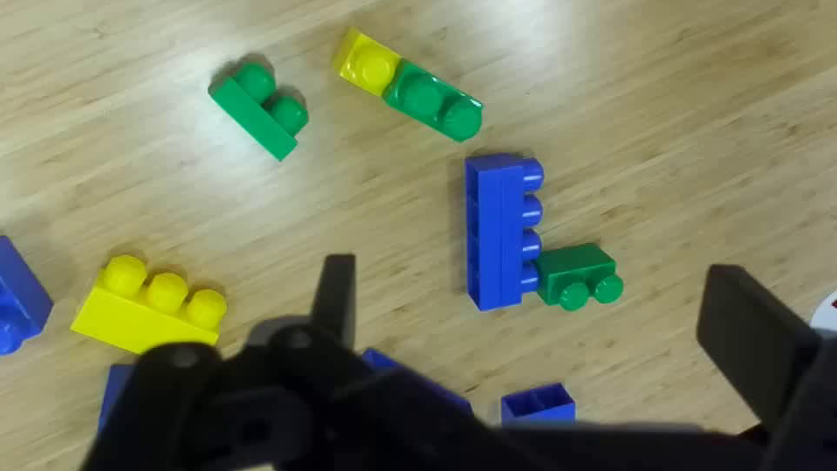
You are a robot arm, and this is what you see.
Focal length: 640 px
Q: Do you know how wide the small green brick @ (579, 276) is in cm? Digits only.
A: 6.8
